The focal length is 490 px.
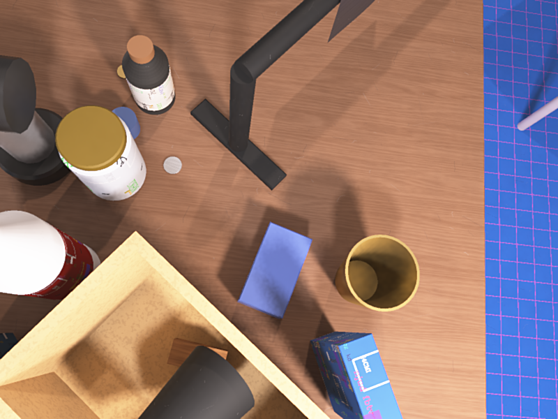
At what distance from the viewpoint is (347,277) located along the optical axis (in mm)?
556

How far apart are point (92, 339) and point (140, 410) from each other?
0.106 metres

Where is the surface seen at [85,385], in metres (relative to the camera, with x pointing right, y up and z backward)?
(-0.238, -0.216, -0.603)

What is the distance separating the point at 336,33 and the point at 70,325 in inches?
17.47

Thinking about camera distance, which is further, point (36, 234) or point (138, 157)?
point (138, 157)

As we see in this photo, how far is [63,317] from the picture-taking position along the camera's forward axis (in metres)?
0.461

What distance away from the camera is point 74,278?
541 millimetres

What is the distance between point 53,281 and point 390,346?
0.425 meters

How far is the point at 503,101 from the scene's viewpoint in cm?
159.8

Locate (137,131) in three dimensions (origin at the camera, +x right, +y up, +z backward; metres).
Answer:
(-0.195, 0.107, -0.677)

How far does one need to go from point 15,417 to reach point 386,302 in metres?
0.407

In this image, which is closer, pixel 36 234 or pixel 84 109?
pixel 36 234

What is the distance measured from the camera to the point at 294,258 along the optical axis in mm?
625

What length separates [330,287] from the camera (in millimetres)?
666

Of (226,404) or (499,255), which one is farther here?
(499,255)

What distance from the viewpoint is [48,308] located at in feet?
2.038

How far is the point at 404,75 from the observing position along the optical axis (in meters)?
0.753
